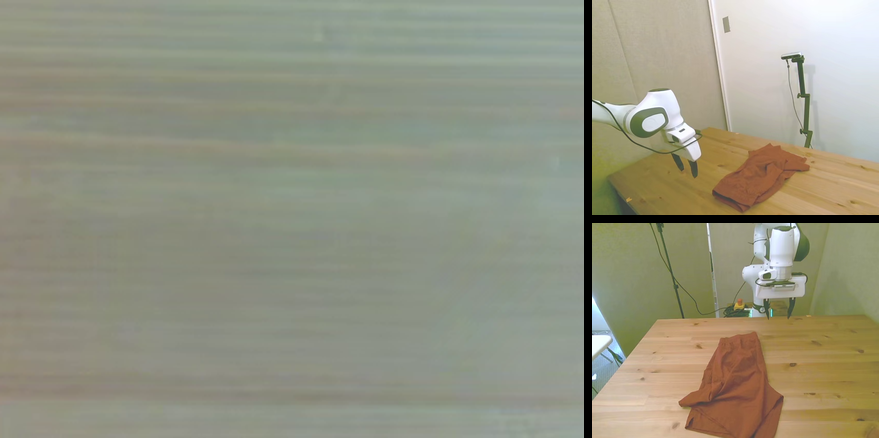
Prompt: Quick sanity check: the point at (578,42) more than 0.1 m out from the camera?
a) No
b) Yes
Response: b

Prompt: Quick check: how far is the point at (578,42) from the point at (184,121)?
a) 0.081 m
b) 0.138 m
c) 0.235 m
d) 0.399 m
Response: a

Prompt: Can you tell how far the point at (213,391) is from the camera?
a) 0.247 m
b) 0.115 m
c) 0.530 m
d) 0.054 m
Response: a

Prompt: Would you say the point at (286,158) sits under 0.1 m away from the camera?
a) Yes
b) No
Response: b

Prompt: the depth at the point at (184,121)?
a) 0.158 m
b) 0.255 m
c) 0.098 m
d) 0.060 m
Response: b

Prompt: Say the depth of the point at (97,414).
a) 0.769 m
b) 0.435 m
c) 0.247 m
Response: c

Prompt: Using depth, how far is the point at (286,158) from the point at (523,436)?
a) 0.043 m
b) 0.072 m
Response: b

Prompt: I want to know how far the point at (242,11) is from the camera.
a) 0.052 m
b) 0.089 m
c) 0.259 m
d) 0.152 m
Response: c

